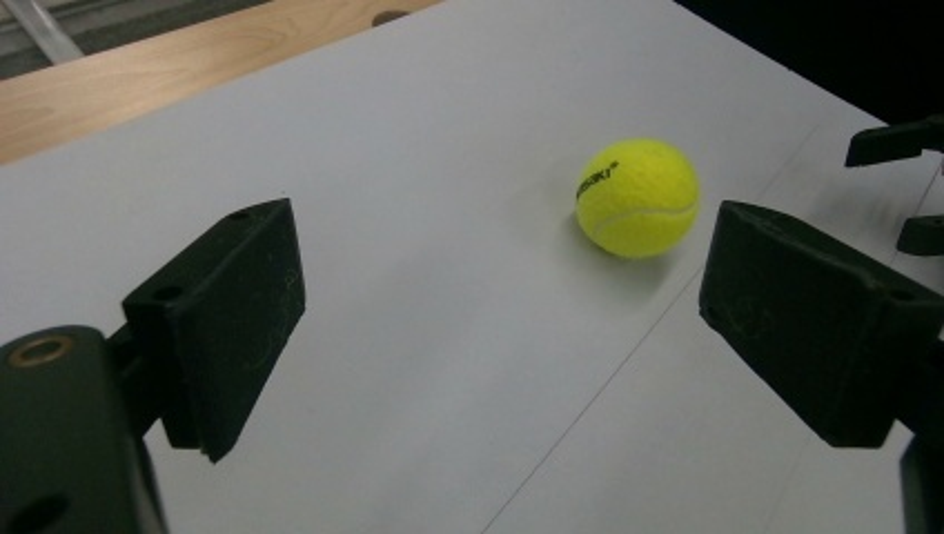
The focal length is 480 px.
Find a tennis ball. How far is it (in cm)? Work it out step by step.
Pixel: (637, 192)
Edges: (577, 198), (697, 198)
Span in the image = 697 - 577 = 120 px
True span ≈ 6.1 cm
Distance from the camera = focal length * true span / span in the image = 480 * 6.1 / 120 = 24.4 cm
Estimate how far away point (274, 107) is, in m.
0.311
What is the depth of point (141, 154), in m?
0.274
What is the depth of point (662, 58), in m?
0.428
